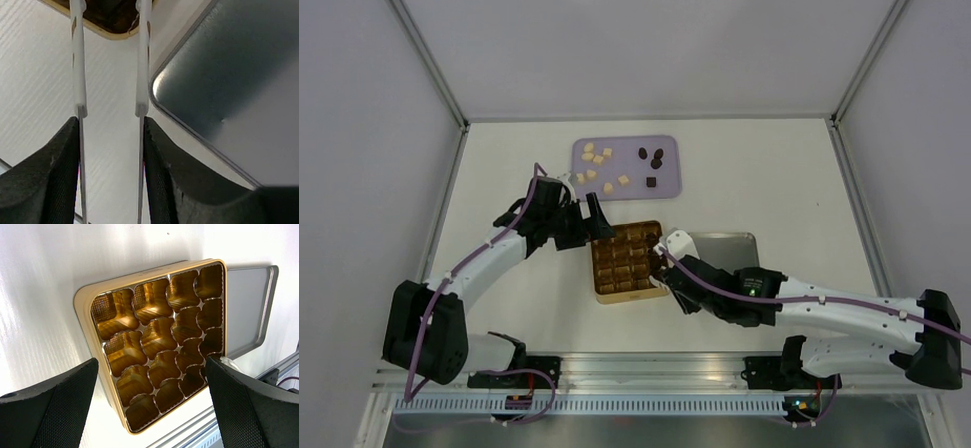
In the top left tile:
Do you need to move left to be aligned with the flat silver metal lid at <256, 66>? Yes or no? No
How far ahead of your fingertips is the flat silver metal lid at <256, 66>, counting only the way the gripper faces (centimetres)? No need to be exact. 11 centimetres
